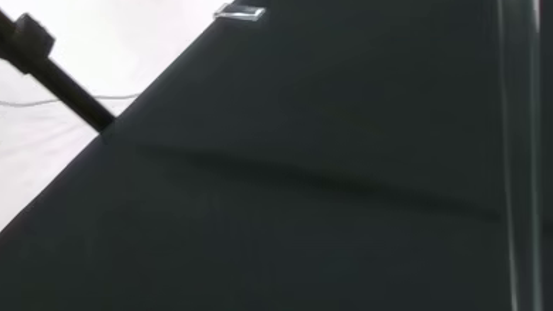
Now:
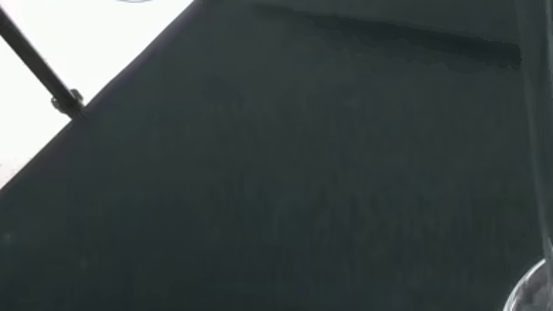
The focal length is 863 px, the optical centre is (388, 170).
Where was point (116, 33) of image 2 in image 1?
[4, 138]
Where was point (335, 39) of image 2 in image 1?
[215, 176]
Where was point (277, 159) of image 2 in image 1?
[166, 281]
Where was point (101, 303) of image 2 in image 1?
out of view
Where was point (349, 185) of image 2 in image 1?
[226, 300]
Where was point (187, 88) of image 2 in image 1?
[89, 220]
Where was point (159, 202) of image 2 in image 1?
out of view
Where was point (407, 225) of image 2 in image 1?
out of view
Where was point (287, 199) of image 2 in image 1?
out of view
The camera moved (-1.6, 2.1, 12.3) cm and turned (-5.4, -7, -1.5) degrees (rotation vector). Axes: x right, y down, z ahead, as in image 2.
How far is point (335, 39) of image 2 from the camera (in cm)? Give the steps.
Same point in image 1: (215, 176)
Lens distortion: small
Corrected for the turn = (215, 176) rotated by (5.4, 7, 1.5) degrees = (323, 92)
Parallax in y = 92 - 39 = 53 px
Pixels from centre = 92 - 170 = -78 px
Depth = (focal length * move down - pixels from centre * move ahead) / parallax = (863 * 2.1 - (-78) * 12.3) / 53 = (1812.3 - (-959.4)) / 53 = 2771.7 / 53 = 52.3 cm
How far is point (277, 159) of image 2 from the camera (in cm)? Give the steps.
Same point in image 1: (166, 281)
Lens distortion: small
Corrected for the turn = (166, 281) rotated by (5.4, 7, 1.5) degrees = (275, 193)
Parallax in y = 193 - 159 = 34 px
Pixels from centre = 193 - 170 = 23 px
Depth = (focal length * move down - pixels from centre * move ahead) / parallax = (863 * 2.1 - 23 * 12.3) / 34 = (1812.3 - 282.9) / 34 = 1529.4 / 34 = 45.0 cm
